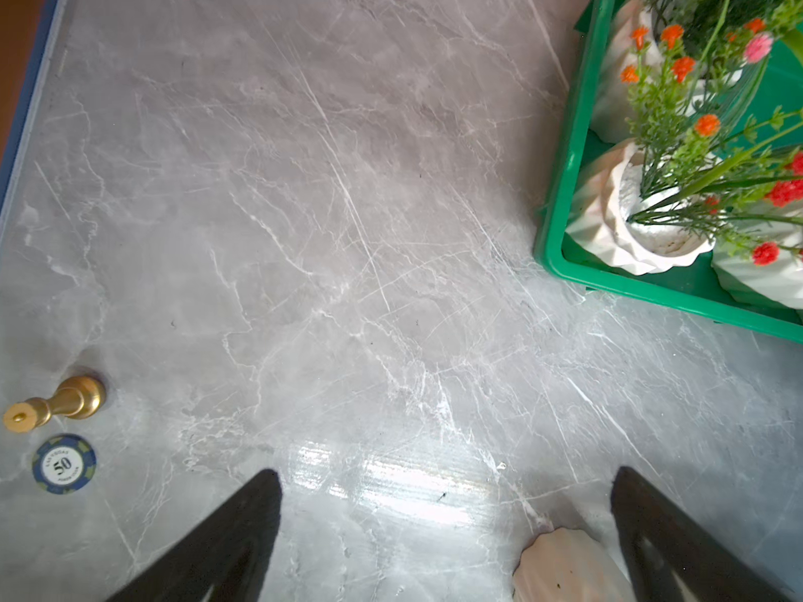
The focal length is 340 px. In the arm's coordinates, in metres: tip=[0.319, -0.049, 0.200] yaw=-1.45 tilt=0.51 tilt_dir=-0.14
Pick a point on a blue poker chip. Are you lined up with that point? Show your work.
Blue poker chip: at (63, 464)
Going straight down, the gripper lands at: (417, 365)
Error right in the picture: about -0.255 m
Error up in the picture: about -0.063 m
Picture right, in the arm's axes = (cos(yaw), sin(yaw)) = (cos(-1.45), sin(-1.45)) = (0.121, -0.993)
Picture up, in the arm's axes = (-sin(yaw), cos(yaw)) = (0.993, 0.121)
Move = error right * picture right + error up * picture up = -0.255 * (0.121, -0.993) + (-0.063) * (0.993, 0.121) = (-0.093, 0.246) m
Target = tip + move = (0.319, -0.049) + (-0.093, 0.246) = (0.226, 0.197) m
Distance to move = sqrt((-0.093)^2 + 0.246^2) = 0.263 m
Lined up (within 0.02 m)? 0.263 >= 0.02, so no
